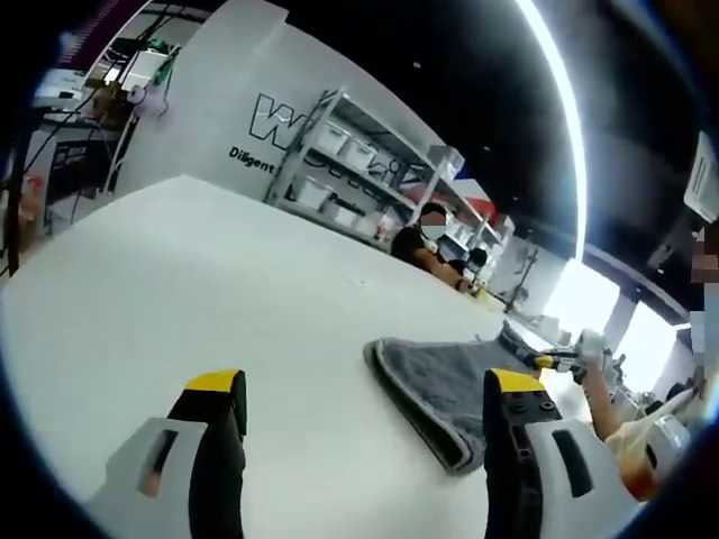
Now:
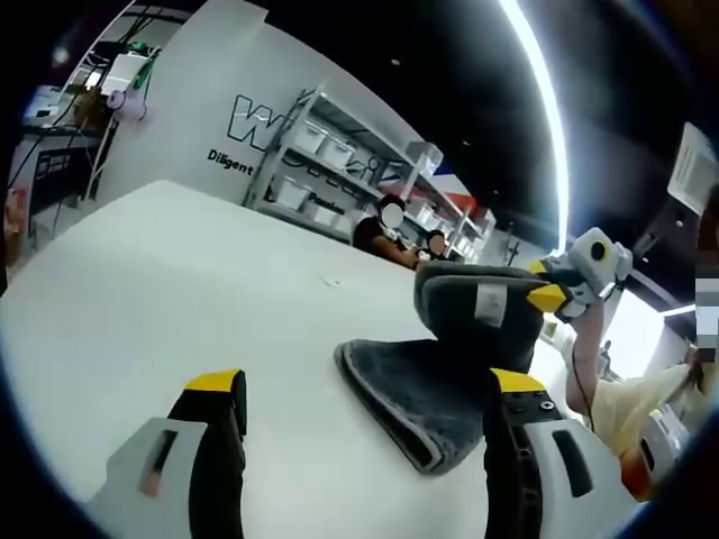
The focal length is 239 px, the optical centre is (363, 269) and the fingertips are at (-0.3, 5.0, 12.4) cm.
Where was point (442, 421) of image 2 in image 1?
[468, 420]
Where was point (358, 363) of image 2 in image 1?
[390, 360]
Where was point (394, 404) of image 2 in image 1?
[426, 403]
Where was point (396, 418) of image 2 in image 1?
[428, 416]
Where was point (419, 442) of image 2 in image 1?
[450, 441]
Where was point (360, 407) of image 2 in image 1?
[389, 404]
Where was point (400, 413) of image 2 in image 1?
[432, 412]
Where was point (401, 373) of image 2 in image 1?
[431, 372]
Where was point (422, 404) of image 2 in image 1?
[452, 404]
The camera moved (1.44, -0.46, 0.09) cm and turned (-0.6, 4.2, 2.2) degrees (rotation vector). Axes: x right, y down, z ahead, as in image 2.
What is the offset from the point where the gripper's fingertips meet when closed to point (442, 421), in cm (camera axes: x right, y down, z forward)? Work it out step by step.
In image 1: (468, 420)
Lens distortion: too large to triangulate
Depth by eye ≈ 16.1 cm
Right of the camera ≈ 6.5 cm
Down from the camera ≈ 12.7 cm
Offset = (right, down, depth) - fingertips = (6.5, 12.7, 16.1) - (-0.3, 5.0, 12.4) = (6.8, 7.7, 3.7) cm
Would closing now pinch that exact spot? no
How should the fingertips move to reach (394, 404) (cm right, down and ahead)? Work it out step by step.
In image 1: (426, 403)
Lens distortion: too large to triangulate
Depth by eye ≈ 16.9 cm
Right of the camera ≈ 2.5 cm
Down from the camera ≈ 10.9 cm
Offset = (right, down, depth) - fingertips = (2.5, 10.9, 16.9) - (-0.3, 5.0, 12.4) = (2.8, 5.9, 4.5) cm
Would closing now pinch that exact spot? no
